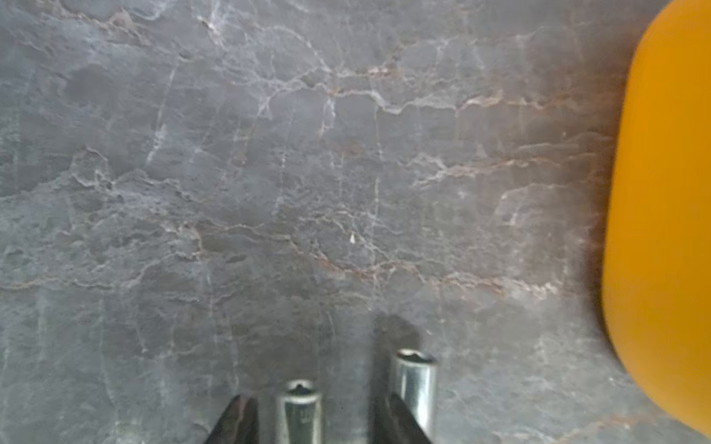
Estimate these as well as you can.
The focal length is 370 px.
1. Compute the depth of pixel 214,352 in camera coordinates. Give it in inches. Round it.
4 in
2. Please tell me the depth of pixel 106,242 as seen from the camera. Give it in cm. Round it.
10 cm
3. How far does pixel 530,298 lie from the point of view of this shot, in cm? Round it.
13 cm
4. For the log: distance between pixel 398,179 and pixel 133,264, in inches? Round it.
3 in
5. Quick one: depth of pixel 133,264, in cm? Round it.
10 cm
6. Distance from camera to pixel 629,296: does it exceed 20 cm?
No
